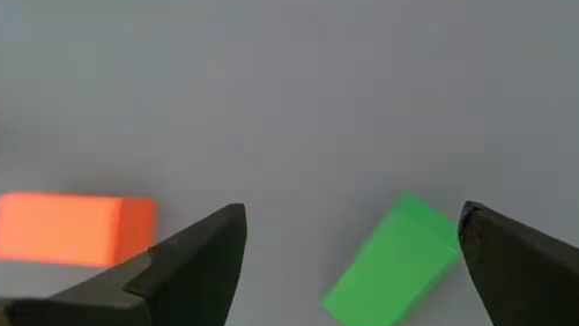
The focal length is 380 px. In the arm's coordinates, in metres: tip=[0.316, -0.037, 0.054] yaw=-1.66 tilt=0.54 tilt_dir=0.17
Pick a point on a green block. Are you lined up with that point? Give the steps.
Green block: pixel (412, 250)
Going straight down, the gripper lands at: (364, 226)
Offset right in the picture ≈ 0.019 m
Offset up in the picture ≈ -0.009 m
Picture right, in the arm's axes = (cos(yaw), sin(yaw)) = (cos(-1.66), sin(-1.66)) = (-0.089, -0.996)
Picture up, in the arm's axes = (-sin(yaw), cos(yaw)) = (0.996, -0.089)
Move = offset right × picture right + offset up × picture up = 0.019 × (-0.089, -0.996) + (-0.009) × (0.996, -0.089) = (-0.011, -0.018) m
Goal = tip + move = (0.316, -0.037) + (-0.011, -0.018) = (0.305, -0.055) m
Distance to move = √((-0.011)² + (-0.018)²) = 0.021 m
Lined up (within 0.02 m)? 0.021 ≥ 0.02, so no
